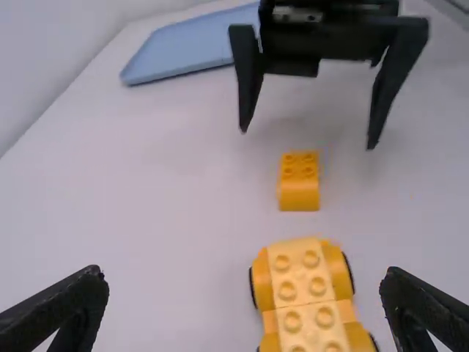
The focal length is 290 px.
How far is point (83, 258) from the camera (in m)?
0.253
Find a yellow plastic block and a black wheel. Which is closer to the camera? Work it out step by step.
Yellow plastic block: pixel (298, 179), depth ≈ 23.0 cm
Black wheel: pixel (352, 284), depth ≈ 17.5 cm
Compare the depths: 17.5 < 23.0
Answer: black wheel
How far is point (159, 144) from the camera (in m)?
0.352
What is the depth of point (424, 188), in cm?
22.5
